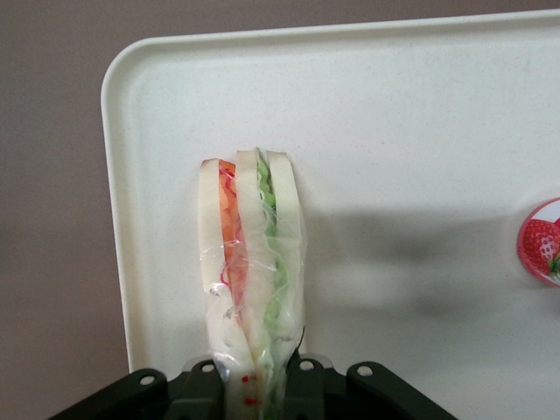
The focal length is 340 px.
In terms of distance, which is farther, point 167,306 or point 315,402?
point 167,306

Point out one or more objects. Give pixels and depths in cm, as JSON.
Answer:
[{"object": "sandwich", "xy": [250, 262], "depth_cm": 14.1}, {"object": "tray", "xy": [420, 114], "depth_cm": 18.2}]

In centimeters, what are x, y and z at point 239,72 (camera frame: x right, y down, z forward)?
(-2.4, -7.9, 18.7)

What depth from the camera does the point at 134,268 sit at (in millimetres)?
207

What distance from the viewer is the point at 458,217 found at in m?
0.19

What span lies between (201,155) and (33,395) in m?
0.21

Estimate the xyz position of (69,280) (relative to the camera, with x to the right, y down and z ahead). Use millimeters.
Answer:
(-139, 43, 220)

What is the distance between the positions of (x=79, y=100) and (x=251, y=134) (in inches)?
4.23

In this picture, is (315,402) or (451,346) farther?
(451,346)

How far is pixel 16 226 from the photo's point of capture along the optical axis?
8.57 inches

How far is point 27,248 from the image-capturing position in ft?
0.72

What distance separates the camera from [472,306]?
193 millimetres

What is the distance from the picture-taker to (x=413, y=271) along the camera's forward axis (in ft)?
0.64

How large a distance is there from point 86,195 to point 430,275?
213 millimetres

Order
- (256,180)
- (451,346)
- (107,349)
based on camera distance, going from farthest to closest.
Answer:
(107,349), (451,346), (256,180)

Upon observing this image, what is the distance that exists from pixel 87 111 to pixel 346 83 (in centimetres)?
15.3

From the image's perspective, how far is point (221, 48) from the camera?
0.19 metres

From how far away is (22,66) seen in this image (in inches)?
7.96
